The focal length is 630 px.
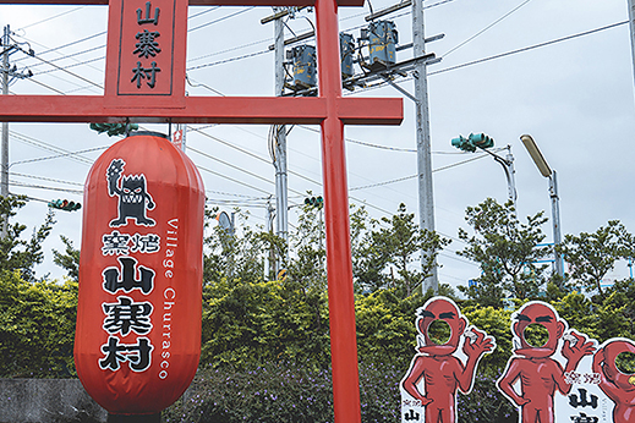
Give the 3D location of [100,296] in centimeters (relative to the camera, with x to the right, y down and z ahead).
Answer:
(-196, 77, 559)

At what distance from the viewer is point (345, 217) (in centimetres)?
643

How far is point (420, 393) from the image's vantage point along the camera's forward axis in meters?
6.39

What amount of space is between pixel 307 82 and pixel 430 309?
9.77m

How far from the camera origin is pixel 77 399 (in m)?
8.30

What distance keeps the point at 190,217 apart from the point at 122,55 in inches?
79.0

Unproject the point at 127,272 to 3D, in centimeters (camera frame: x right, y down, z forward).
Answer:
(-172, 55, 560)

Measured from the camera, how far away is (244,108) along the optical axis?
6.59 metres

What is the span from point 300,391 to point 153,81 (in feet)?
14.4

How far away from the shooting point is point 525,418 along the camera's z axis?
6.53 meters

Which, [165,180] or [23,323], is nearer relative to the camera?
[165,180]

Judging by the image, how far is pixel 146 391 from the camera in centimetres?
549

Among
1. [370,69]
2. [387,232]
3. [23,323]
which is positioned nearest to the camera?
[23,323]

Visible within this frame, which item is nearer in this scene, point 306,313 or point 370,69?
point 306,313

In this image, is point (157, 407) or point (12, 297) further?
point (12, 297)

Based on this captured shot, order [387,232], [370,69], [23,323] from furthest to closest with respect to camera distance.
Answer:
[370,69] → [387,232] → [23,323]

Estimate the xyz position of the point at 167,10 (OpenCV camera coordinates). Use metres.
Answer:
(-1.63, -2.17, 6.69)

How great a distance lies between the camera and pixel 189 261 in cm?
585

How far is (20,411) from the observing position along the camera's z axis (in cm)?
815

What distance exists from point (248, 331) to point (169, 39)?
15.1 ft

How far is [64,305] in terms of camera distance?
905cm

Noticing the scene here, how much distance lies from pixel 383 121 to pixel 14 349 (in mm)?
6237

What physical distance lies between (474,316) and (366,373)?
6.74ft
